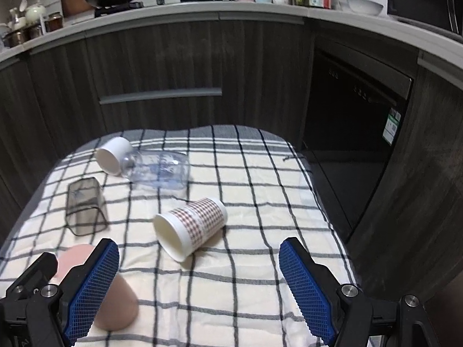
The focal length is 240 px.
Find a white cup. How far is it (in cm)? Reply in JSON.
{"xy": [111, 155], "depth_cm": 47.1}
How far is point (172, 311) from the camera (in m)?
0.272
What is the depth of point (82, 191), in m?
0.382
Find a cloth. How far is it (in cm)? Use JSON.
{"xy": [220, 340], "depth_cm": 24.1}
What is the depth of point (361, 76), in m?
0.540
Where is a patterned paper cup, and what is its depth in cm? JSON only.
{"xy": [183, 230], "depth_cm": 30.5}
